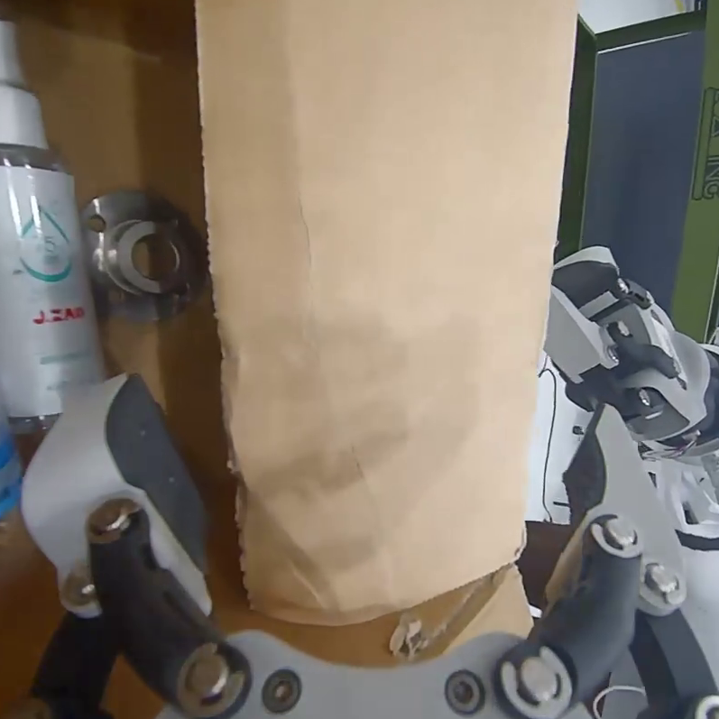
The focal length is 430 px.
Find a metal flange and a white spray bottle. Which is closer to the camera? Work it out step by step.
Metal flange: at (141, 251), depth ~ 17.7 cm
White spray bottle: at (17, 243), depth ~ 13.4 cm
Comparison: 13.4 < 17.7
Closer: white spray bottle
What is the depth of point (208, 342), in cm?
21.6
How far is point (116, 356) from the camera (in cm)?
19.0
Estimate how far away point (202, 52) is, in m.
0.104
